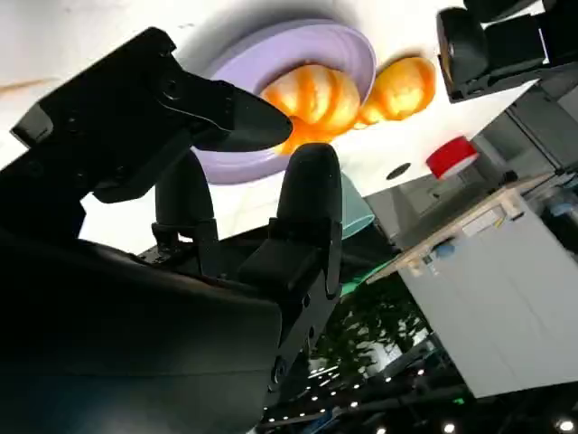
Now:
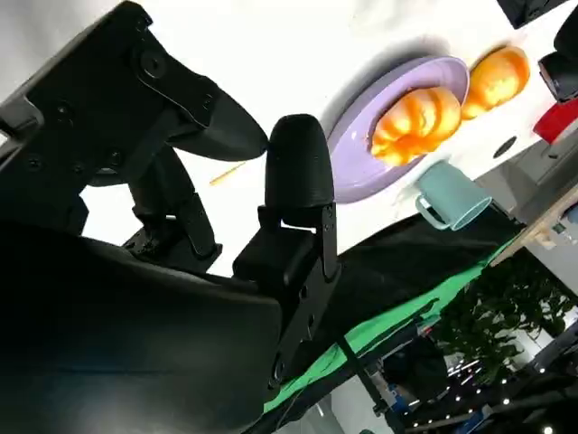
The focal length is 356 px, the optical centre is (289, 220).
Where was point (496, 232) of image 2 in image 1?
[375, 253]
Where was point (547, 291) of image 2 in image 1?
[407, 312]
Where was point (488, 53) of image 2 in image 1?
[400, 57]
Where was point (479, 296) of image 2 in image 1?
[351, 308]
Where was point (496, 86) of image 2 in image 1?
[400, 94]
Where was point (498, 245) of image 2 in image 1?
[375, 265]
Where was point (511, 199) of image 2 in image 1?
[395, 226]
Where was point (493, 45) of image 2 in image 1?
[406, 49]
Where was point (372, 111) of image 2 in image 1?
[258, 73]
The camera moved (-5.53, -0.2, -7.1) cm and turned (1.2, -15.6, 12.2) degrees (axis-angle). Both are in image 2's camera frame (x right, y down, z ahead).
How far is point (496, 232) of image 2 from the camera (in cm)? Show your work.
Match in image 1: (375, 253)
Lens distortion: small
With the camera's turn undone = (375, 253) rotated by (-1.2, 15.6, -12.2) degrees = (494, 232)
Shift in x = 494 − 496 = -2 px, too small to triangulate
Depth ≈ 112.9 cm
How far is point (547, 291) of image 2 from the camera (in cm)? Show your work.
Match in image 1: (407, 312)
Lens distortion: small
With the camera's turn undone = (407, 312) rotated by (-1.2, 15.6, -12.2) degrees = (551, 292)
Shift in x = 551 − 547 = 4 px, too small to triangulate
Depth ≈ 371.6 cm
